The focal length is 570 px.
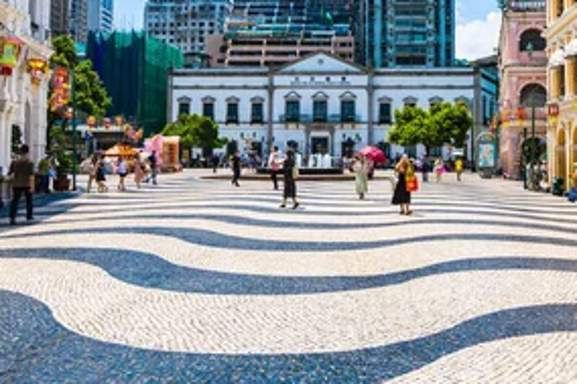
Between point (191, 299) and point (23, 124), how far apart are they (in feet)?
67.7

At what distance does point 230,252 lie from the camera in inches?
377

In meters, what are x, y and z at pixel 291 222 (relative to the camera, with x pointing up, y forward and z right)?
(-0.67, 13.61, 0.12)

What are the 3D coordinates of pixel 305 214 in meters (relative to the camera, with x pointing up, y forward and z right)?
(-0.55, 15.36, 0.51)

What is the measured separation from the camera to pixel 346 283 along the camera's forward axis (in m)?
7.33

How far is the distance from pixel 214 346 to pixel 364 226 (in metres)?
8.12

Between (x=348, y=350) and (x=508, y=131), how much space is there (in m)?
40.6

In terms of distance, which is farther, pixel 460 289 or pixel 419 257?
pixel 419 257

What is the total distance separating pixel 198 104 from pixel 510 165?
139 ft

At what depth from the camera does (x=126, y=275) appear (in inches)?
313

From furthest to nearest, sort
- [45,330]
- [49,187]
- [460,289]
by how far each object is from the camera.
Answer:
1. [49,187]
2. [460,289]
3. [45,330]

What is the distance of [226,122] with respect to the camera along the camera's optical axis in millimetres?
71378

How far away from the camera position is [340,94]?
69795 millimetres

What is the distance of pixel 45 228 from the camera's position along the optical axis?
1287 cm

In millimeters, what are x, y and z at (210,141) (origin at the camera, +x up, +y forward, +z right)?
(6006, 66489, -8740)

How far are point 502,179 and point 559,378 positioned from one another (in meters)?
38.2

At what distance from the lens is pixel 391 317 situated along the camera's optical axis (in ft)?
18.9

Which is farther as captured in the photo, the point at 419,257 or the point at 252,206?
the point at 252,206

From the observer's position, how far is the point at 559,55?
25.5 meters

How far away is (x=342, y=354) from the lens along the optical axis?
4.77 m

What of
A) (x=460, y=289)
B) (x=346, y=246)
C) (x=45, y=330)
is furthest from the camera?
(x=346, y=246)

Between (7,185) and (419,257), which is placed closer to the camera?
(419,257)

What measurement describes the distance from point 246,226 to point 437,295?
22.2ft
